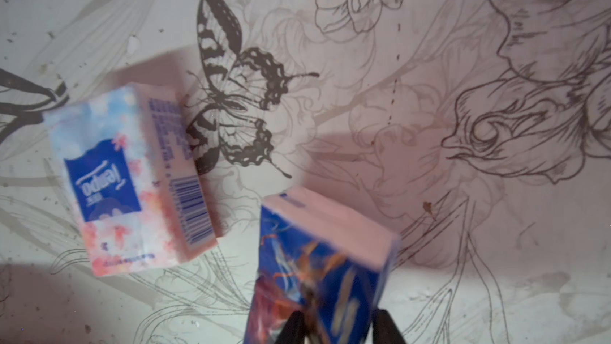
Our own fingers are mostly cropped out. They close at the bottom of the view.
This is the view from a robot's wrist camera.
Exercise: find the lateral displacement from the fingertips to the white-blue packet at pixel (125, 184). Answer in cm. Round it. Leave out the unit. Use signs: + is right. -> -9
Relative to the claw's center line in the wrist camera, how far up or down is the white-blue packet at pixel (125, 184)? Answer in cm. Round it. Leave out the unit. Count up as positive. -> 4
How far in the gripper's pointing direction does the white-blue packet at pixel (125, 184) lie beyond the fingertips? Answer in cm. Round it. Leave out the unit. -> 3
